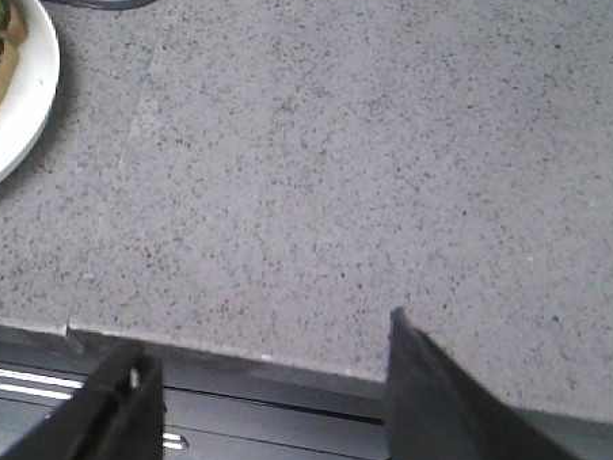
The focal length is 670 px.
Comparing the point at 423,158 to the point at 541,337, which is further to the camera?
the point at 423,158

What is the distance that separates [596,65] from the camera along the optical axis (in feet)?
1.321

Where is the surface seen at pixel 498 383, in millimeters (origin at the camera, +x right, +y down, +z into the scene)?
(87, 70, 318)

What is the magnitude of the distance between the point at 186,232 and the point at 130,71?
109 mm

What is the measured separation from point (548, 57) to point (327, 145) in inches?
5.77

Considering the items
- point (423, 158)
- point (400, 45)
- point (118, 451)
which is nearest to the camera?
point (118, 451)

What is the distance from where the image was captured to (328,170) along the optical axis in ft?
1.180

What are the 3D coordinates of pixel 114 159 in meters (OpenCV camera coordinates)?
(-0.103, -0.038, 0.353)

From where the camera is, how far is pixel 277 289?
0.329 meters

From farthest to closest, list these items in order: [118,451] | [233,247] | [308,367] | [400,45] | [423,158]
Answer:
[400,45]
[423,158]
[233,247]
[308,367]
[118,451]

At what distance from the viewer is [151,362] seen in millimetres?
101

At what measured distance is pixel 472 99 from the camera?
0.386m

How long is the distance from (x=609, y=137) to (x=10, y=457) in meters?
0.372

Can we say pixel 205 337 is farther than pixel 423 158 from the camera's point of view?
No

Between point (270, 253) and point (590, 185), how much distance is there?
0.174m

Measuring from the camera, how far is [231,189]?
0.350 meters

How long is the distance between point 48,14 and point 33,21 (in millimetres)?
23

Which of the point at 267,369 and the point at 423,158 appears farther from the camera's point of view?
the point at 423,158

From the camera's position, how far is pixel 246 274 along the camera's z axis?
33.0cm

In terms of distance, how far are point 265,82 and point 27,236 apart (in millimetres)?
156

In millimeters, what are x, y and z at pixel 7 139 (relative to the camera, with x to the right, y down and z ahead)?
(-159, -48, 345)

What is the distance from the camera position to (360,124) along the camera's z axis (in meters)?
0.374

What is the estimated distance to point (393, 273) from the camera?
33.7 centimetres
